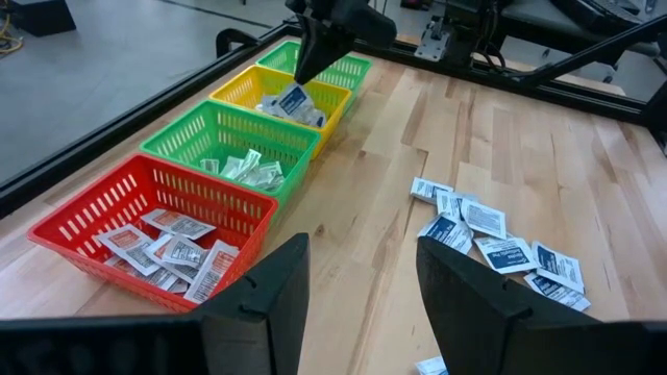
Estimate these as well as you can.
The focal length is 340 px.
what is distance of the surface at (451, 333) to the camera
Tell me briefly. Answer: Looks like 0.082 m.
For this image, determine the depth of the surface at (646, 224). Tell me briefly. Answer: Looks like 0.412 m.
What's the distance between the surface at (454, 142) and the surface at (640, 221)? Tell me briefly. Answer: Just about 0.245 m.
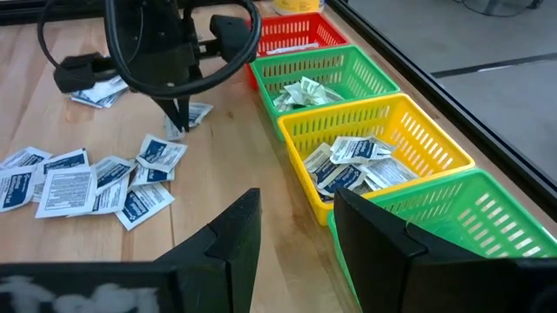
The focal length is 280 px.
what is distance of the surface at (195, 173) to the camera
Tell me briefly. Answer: Looks like 0.309 m.
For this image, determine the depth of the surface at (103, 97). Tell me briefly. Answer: Looks like 0.381 m.
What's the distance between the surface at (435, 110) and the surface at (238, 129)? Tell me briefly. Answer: Just about 0.269 m.
